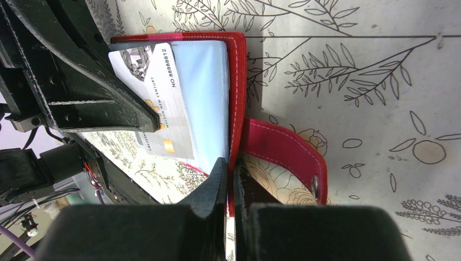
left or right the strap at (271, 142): Right
